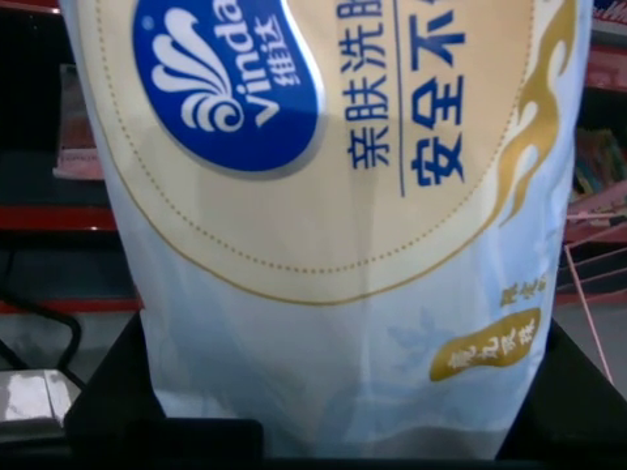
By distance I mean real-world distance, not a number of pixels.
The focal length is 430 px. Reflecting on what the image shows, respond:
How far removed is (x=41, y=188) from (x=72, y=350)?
1.698 feet

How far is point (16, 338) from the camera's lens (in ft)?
3.15

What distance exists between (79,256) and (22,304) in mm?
154

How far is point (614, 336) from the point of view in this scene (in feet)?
4.61

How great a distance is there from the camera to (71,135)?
638 millimetres

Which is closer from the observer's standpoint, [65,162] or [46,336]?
[65,162]

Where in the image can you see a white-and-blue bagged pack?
(327, 208)

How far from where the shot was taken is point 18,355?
93.3cm

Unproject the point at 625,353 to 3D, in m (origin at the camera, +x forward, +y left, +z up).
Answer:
(1.394, -0.974, -0.371)

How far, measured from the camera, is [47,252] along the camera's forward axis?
0.97 metres

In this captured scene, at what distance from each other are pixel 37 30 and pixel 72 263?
1.684ft

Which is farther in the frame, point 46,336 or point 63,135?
point 46,336

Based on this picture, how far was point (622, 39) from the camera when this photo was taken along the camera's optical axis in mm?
437

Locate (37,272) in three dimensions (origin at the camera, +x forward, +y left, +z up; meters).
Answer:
(0.953, 0.639, -0.086)

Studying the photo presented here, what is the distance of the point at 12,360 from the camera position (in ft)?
3.00

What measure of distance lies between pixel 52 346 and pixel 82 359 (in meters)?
0.07

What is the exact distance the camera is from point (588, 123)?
1021 millimetres
